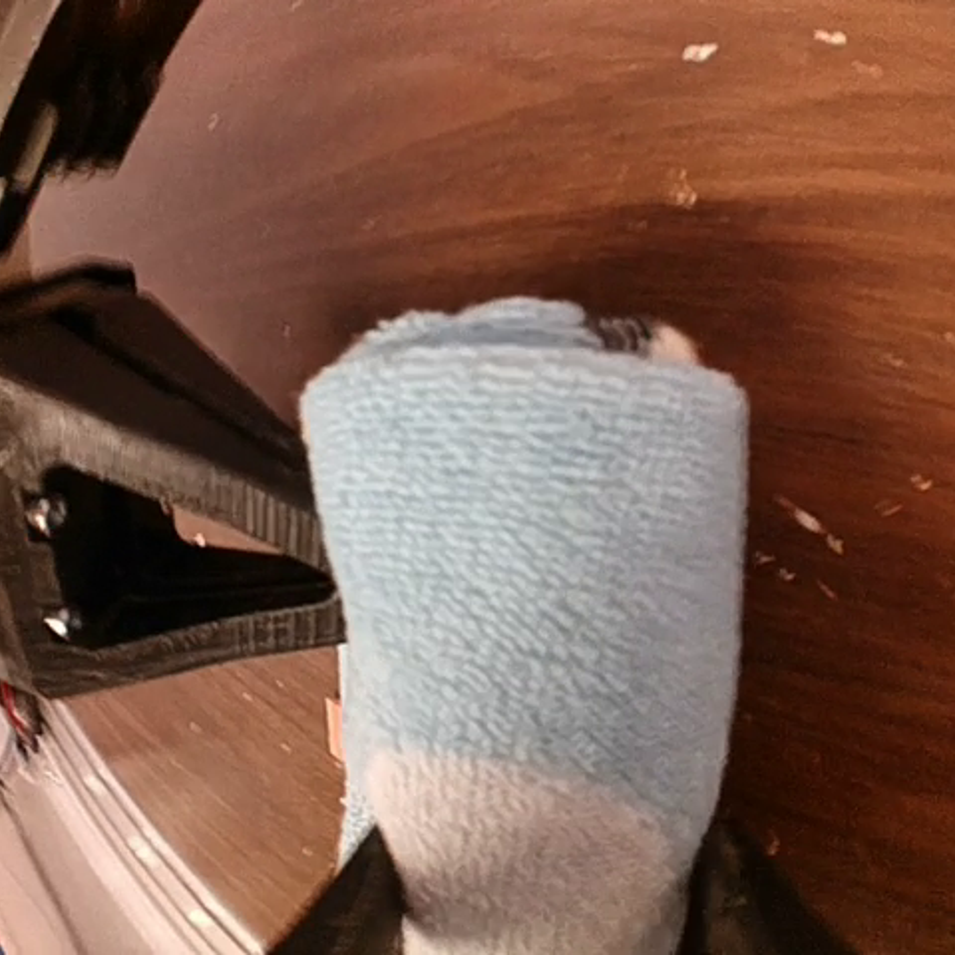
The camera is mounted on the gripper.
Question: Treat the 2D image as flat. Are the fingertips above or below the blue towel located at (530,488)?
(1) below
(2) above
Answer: (1) below

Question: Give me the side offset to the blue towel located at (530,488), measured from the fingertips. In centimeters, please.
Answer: 0.3 centimeters to the left

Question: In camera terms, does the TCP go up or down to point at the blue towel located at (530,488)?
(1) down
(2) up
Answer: (2) up

